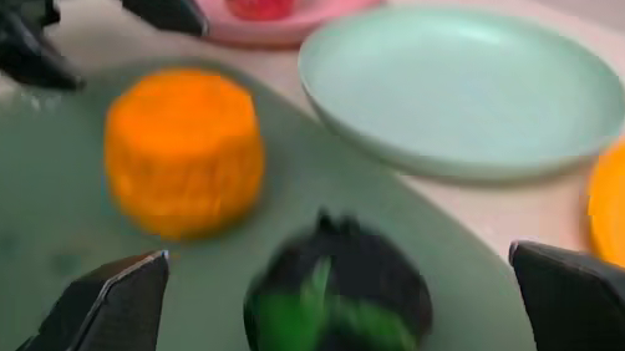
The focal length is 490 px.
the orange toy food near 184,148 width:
6 cm
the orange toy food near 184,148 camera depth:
19 cm
